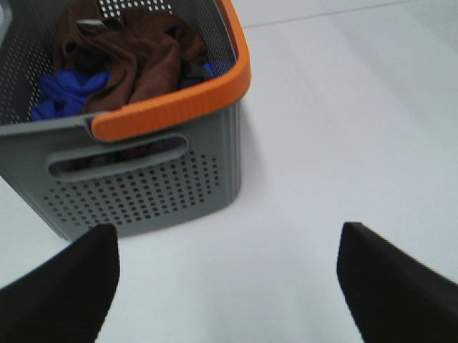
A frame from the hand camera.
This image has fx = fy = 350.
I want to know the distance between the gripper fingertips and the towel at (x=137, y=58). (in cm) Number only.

40.6

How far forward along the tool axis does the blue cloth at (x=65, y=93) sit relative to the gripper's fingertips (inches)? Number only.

14.1

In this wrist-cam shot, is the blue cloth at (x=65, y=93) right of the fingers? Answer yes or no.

No.

